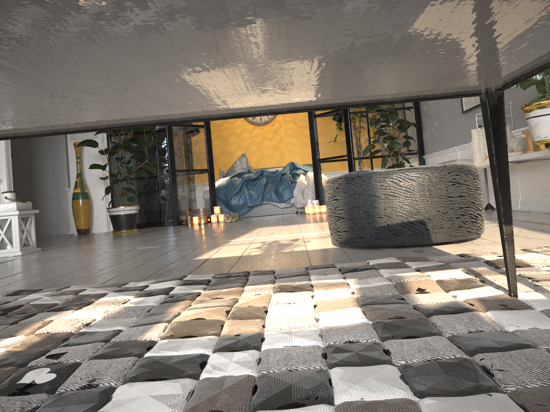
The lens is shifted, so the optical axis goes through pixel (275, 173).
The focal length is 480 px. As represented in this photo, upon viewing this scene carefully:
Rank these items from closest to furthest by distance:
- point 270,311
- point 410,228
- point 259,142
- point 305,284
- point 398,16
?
point 398,16
point 270,311
point 305,284
point 410,228
point 259,142

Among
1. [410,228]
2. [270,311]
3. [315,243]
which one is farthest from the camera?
[315,243]

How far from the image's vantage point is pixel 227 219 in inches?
216

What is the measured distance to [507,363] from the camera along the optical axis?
0.64 m

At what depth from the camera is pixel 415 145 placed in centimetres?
596

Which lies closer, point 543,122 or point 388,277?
point 388,277

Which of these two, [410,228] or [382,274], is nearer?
[382,274]

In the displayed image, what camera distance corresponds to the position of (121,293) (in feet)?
4.61

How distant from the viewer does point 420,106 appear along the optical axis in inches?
234

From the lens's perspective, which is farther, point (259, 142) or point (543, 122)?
point (259, 142)

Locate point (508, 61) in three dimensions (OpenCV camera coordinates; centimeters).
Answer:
(38, -18, 77)

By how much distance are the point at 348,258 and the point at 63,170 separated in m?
5.41

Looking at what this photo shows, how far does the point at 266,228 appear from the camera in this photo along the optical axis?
400 cm

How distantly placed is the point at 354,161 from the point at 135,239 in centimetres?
267

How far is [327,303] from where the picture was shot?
1066 millimetres

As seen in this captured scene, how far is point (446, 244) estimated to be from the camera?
2.02 metres

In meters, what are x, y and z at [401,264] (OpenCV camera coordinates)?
(0.40, 0.28, 1.49)

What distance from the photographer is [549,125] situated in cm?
261

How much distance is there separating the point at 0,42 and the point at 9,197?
352cm

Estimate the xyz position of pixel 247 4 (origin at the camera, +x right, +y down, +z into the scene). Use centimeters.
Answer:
(-3, -16, 45)

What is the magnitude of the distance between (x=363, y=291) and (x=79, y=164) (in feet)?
17.1

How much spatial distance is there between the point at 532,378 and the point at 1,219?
3.72 metres

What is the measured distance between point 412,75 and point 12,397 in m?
0.80
